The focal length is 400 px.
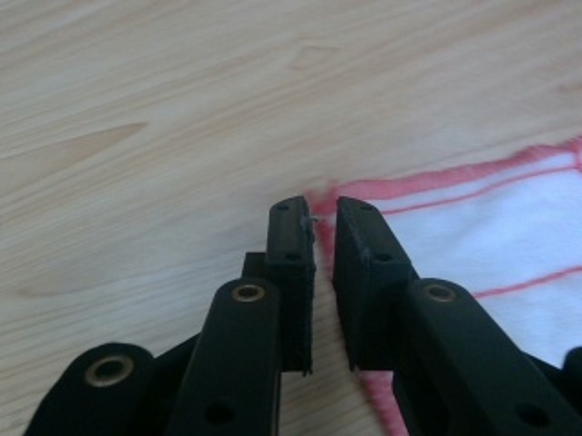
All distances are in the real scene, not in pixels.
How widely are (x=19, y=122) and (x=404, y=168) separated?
0.157 m

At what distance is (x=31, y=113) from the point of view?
0.162m

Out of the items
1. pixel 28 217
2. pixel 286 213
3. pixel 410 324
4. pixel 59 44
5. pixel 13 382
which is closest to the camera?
pixel 410 324

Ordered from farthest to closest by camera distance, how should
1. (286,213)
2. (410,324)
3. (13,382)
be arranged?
1. (13,382)
2. (286,213)
3. (410,324)

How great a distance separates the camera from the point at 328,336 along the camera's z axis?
0.390 feet

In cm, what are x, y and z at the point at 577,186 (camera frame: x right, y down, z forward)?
(9.6, -1.1, 13.3)

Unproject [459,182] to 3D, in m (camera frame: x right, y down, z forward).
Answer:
(0.058, -0.012, 0.136)

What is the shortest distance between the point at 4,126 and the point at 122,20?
71 mm

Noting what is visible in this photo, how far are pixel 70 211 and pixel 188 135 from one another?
2.04 inches

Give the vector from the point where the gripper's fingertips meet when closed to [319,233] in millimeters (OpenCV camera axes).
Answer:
(1, -2, 8)

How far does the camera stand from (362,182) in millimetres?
139

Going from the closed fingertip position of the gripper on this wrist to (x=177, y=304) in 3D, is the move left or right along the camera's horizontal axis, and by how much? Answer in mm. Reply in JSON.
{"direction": "left", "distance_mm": 45}

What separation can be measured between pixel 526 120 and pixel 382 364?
0.370 feet

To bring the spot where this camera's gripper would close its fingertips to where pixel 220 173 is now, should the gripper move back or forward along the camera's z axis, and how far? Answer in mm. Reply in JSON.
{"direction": "forward", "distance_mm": 31}

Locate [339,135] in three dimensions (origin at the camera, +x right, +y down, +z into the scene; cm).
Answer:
(1.8, -3.1, 14.7)

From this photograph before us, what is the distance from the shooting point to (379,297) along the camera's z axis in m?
0.078

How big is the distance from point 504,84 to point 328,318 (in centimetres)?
11.3

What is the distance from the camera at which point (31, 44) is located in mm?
179

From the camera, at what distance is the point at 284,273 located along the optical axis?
3.06 inches

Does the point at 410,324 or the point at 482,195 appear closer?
the point at 410,324

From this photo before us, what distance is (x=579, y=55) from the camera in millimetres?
155

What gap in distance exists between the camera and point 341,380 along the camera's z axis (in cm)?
11.4

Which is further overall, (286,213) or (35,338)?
(35,338)

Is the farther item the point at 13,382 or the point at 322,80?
the point at 322,80

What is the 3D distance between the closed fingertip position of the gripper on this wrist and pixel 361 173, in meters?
0.039

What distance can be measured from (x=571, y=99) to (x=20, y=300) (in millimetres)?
209

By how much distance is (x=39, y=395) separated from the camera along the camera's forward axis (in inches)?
4.61
